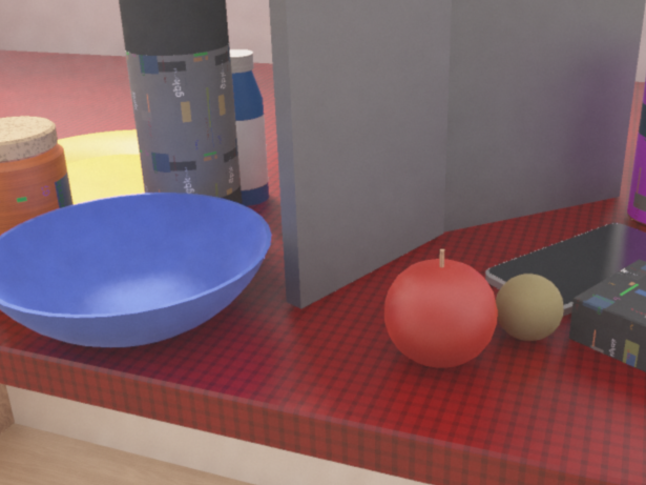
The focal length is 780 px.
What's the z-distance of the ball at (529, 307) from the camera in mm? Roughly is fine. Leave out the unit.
451
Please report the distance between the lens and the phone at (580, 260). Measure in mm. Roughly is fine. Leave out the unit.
551
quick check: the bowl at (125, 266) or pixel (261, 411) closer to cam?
pixel (261, 411)
